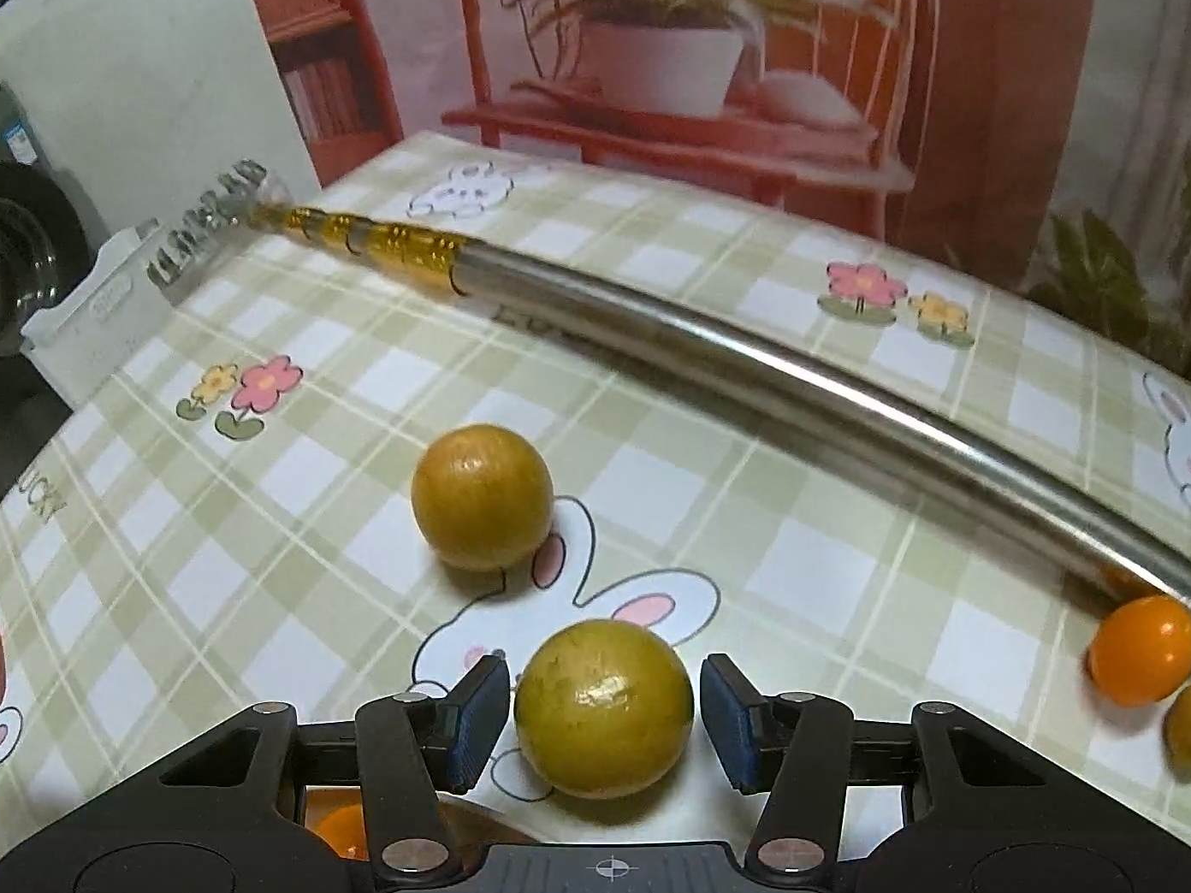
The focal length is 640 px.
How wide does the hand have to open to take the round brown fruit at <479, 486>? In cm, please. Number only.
4.5

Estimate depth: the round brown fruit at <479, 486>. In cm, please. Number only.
19.3

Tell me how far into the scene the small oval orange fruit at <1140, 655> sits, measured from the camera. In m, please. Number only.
0.143

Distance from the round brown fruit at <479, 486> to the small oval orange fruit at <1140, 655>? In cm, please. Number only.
21.5

